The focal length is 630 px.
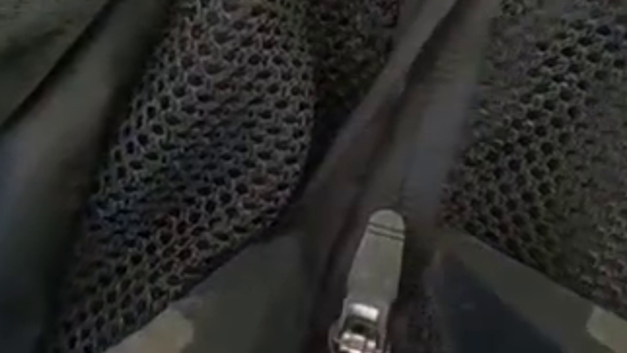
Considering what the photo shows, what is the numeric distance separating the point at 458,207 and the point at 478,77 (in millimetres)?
21

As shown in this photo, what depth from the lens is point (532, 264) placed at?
103 millimetres

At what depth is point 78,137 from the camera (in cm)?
9.9

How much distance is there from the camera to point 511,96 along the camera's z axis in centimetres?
10.2

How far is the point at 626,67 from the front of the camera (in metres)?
0.101

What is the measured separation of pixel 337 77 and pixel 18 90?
0.165ft

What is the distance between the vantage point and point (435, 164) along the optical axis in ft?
0.339

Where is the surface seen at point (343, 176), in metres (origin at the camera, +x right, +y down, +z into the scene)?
(0.005, 0.000, 0.103)

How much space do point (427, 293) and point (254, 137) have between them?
0.123 ft

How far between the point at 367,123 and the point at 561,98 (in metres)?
0.032

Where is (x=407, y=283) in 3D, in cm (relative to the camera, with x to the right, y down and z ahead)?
(1.5, 1.7, 10.3)

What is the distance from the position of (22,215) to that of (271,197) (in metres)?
0.039

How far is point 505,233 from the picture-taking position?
0.340ft

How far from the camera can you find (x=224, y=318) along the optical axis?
2.82 inches

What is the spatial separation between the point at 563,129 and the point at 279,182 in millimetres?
47

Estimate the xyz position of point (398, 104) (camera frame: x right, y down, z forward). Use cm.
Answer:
(1.4, -1.2, 10.4)

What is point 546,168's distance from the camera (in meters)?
0.102

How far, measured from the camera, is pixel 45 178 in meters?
0.099
